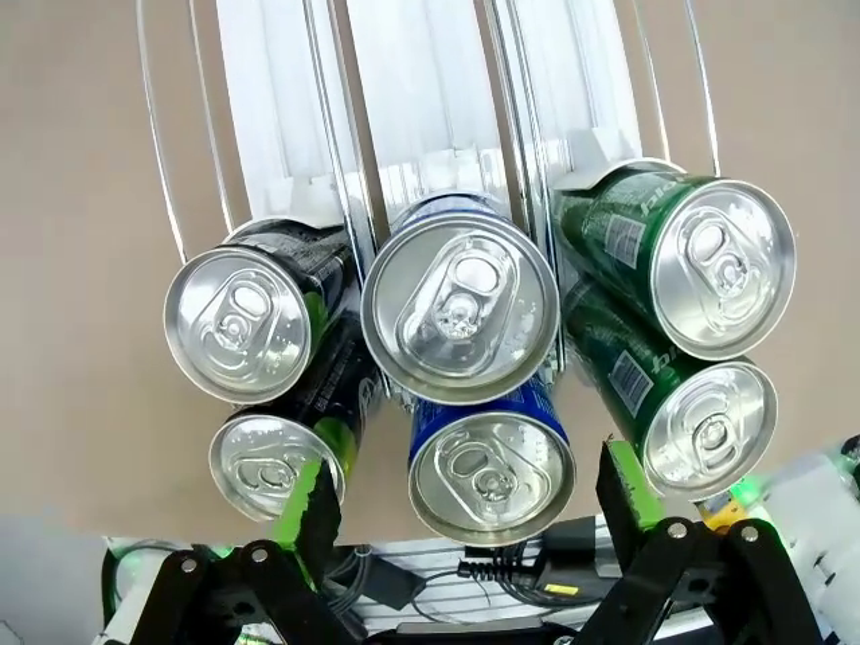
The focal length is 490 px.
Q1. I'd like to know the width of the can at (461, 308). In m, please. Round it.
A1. 0.05 m

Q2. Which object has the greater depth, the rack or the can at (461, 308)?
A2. The rack

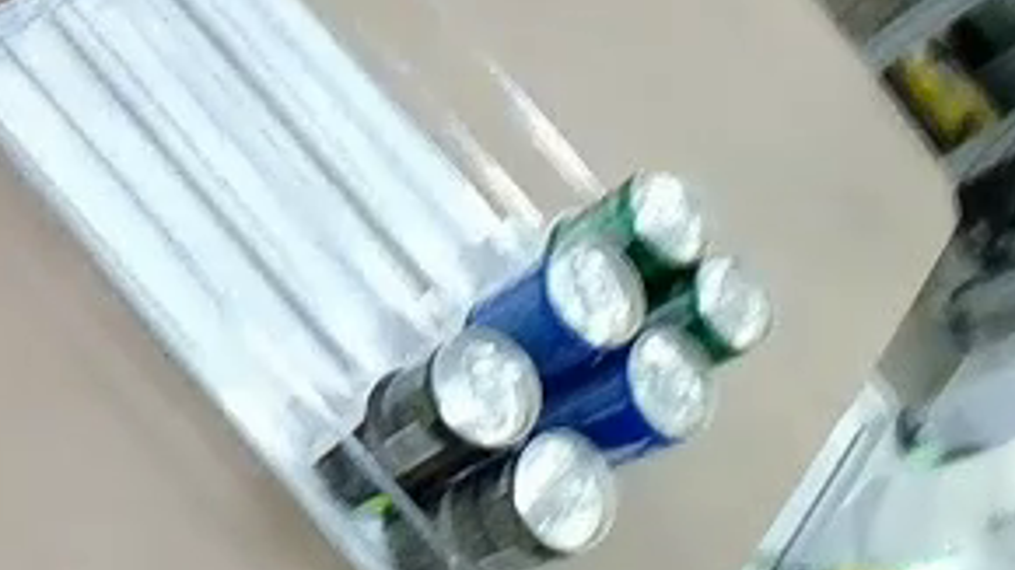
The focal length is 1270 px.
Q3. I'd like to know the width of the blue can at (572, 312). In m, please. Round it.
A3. 0.06 m

